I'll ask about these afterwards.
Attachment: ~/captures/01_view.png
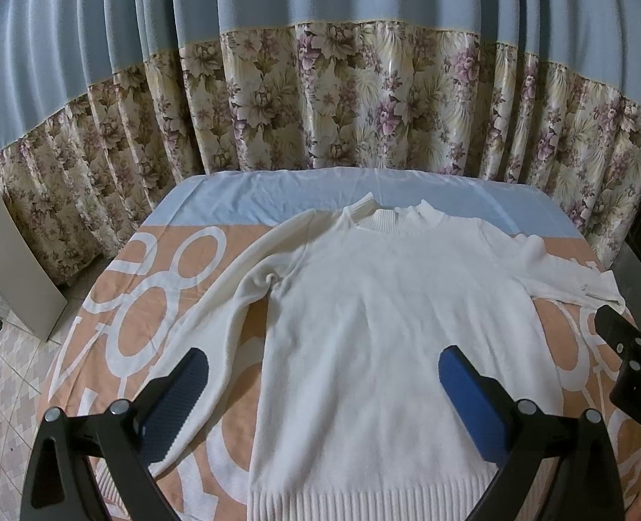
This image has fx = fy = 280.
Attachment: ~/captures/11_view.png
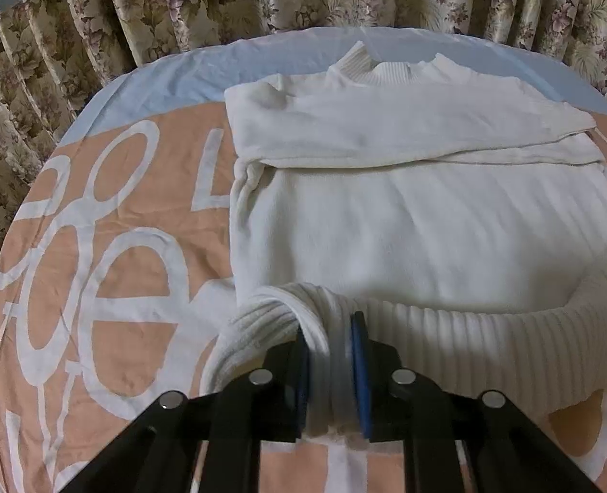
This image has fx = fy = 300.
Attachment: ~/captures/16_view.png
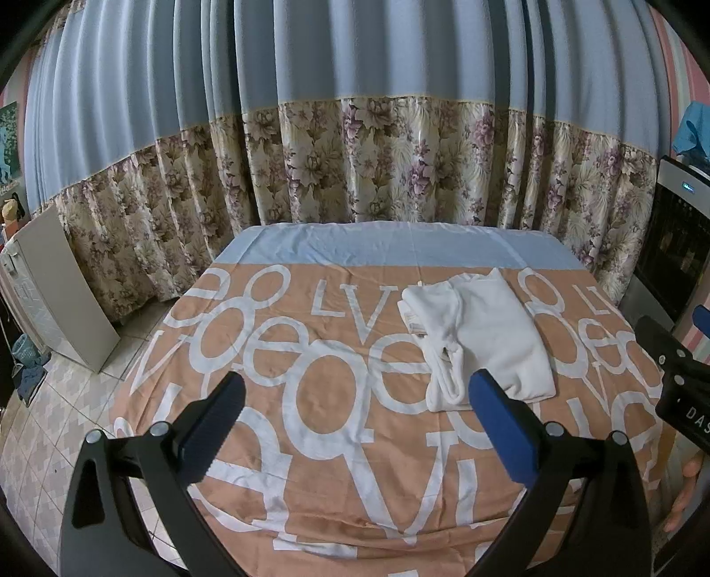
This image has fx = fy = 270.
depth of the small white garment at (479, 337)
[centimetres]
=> 34.9
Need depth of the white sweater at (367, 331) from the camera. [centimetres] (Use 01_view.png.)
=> 31.8
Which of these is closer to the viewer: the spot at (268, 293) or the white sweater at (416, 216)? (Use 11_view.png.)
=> spot at (268, 293)
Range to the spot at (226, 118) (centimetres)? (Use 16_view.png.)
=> 73.1
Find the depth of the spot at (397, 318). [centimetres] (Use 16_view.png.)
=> 46.0
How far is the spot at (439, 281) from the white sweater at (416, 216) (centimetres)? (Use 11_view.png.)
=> 5.0
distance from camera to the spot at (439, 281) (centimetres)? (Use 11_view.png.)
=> 16.1
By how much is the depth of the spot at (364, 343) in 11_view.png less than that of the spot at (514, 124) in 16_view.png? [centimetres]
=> 57.4
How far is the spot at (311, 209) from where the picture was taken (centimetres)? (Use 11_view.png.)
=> 20.1
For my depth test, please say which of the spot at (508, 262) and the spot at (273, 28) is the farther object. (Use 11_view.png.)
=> spot at (273, 28)
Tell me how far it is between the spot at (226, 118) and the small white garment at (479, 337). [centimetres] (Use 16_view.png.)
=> 98.4
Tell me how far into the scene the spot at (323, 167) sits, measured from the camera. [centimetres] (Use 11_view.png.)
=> 21.2
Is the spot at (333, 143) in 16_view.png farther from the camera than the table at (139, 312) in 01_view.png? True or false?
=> True.
